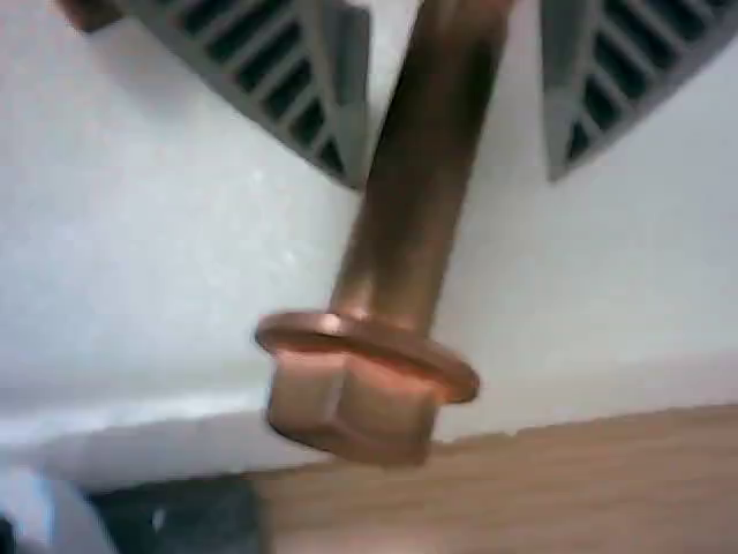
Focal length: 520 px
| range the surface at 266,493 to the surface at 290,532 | 14 millimeters |
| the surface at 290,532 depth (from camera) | 152 millimeters |
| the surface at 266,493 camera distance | 149 millimeters |
